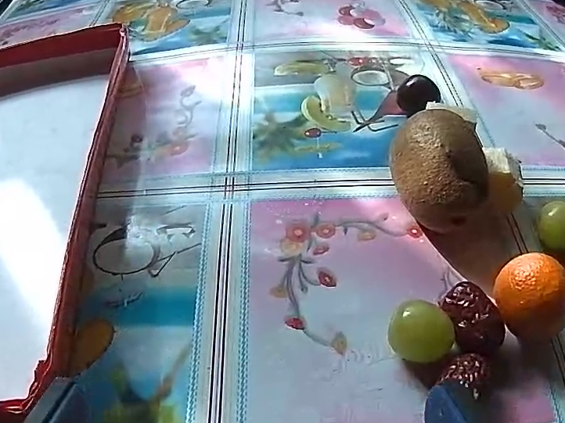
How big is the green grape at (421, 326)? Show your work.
Real span ≈ 2.3 cm
Endpoints: (421, 300), (421, 362)
Span in pixels = 362 − 300 = 62 px
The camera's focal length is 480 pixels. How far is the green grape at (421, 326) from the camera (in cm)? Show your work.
Distance from the camera = focal length × real span ÷ span in pixels = 480 × 2.3 ÷ 62 = 17.8 cm
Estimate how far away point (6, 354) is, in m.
0.194
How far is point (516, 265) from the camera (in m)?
0.173
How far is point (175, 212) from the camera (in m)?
0.243
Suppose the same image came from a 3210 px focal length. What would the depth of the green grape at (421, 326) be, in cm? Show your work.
Distance from the camera = focal length × real span ÷ span in pixels = 3210 × 2.3 ÷ 62 = 119.1 cm
